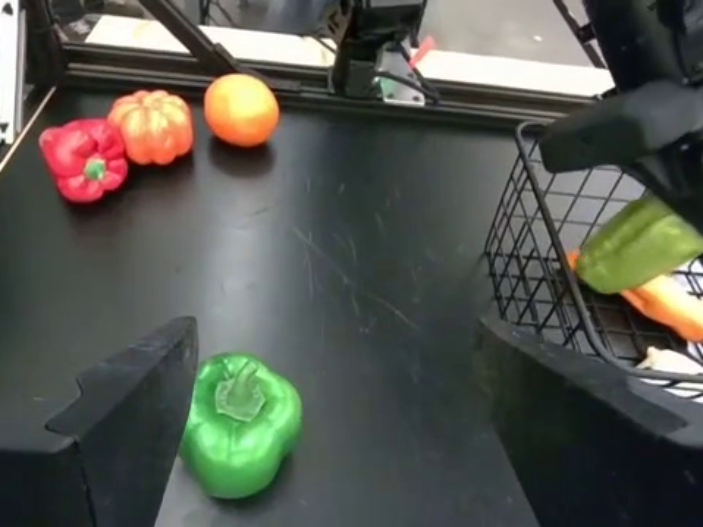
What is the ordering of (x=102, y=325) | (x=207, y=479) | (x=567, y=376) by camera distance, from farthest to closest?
(x=102, y=325) → (x=207, y=479) → (x=567, y=376)

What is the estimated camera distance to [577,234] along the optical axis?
51.0cm

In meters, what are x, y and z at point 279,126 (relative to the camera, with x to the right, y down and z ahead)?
(-0.084, -0.158, 0.546)

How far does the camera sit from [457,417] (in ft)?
1.168

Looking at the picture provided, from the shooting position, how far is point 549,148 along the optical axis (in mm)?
272

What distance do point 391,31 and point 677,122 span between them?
0.350 meters

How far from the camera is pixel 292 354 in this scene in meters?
0.364

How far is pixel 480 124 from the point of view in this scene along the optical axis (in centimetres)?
60.9

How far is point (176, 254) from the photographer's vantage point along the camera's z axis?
1.323 ft

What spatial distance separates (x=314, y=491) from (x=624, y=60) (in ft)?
1.040

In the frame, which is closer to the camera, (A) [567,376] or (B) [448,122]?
(A) [567,376]

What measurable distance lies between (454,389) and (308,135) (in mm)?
325

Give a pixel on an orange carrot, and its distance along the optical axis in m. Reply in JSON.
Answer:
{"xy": [668, 306], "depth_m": 0.419}

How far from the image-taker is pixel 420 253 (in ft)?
1.492

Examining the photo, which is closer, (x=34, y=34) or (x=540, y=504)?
(x=540, y=504)

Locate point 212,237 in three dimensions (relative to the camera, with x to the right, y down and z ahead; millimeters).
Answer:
(-128, -24, 424)

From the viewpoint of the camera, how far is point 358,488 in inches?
12.24

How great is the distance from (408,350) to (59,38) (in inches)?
20.52
